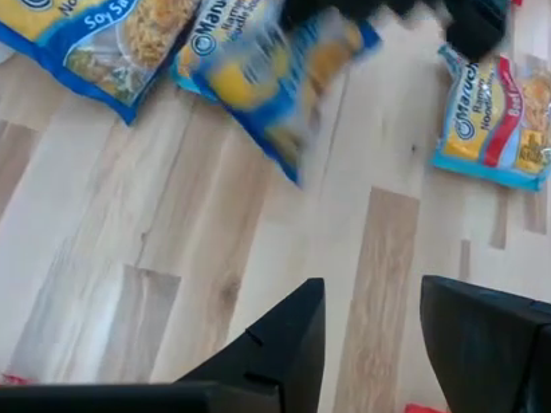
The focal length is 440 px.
Prompt: sideways move needed to align with the round logo near (204, 42)? Report lengths in mm.
Response: left 116 millimeters

Prompt: Compute the lateral displacement of the beef packet near (494, 146) from the center of the fingertips. Report lengths in mm.
Response: right 134 millimeters

Prompt: Quick sanity check: is the blue Maruchan noodle packet near (97, 26) closer than 400 millimeters to the end effector tips?
Response: yes

Prompt: How far vertically does the round logo near (204, 42) sit from the gripper's forward line, in the gripper's own frame? Report lengths in mm.
Response: up 74 millimeters

Prompt: What's the depth to the beef packet near (494, 146)? Report lengths in mm.
Response: 389 millimeters

Prompt: Tell me how much farther the gripper must advance to line up with the round logo near (204, 42). Report lengths in mm.
Response: 288 millimeters

